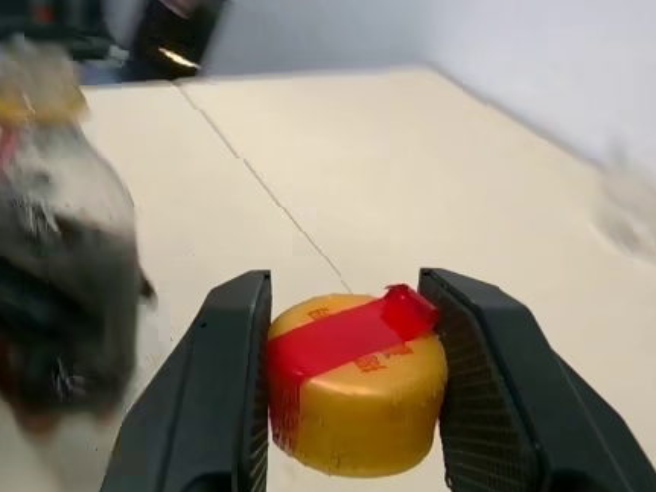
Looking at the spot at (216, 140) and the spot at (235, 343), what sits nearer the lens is the spot at (235, 343).
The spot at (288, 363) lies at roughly 8.1 centimeters from the camera.
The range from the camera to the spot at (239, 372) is 6.9 centimeters.
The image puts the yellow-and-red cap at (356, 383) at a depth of 7.8 centimeters.
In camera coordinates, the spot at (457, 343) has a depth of 8.3 centimeters.
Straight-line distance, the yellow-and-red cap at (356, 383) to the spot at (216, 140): 54.5 centimeters.
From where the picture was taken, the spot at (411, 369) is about 8.1 centimeters away.
